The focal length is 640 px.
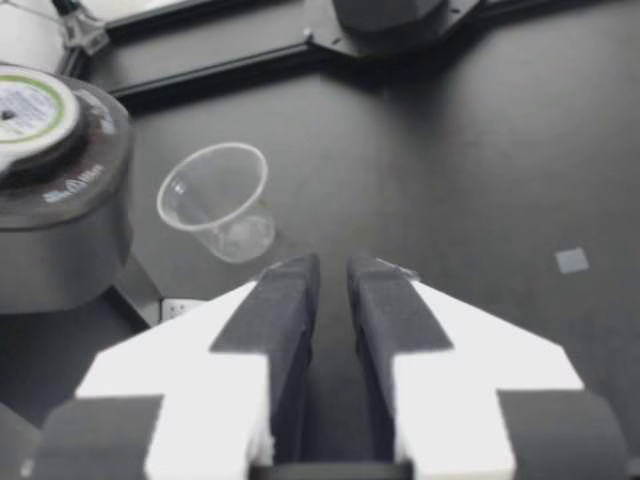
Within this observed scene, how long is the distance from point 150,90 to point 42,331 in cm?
44.5

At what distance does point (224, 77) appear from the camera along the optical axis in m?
0.719

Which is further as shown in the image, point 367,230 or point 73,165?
point 367,230

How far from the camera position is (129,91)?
28.75 inches

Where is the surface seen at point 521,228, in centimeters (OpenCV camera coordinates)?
(14.0, -0.6, 49.1)

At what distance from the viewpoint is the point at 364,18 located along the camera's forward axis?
67.3cm

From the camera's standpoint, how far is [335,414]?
1.423ft

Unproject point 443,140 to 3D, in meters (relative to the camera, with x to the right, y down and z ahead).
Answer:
(0.093, -0.087, 0.574)

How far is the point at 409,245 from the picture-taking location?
0.509m

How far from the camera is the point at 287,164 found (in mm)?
610

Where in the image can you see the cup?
[216, 199]

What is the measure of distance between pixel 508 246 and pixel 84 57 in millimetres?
626

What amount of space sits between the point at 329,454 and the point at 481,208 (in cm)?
22.7

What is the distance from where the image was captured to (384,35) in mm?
667

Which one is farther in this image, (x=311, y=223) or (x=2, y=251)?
(x=311, y=223)

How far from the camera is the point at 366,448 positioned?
0.412 m

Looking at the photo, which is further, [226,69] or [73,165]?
[226,69]

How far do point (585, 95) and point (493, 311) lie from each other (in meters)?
0.236
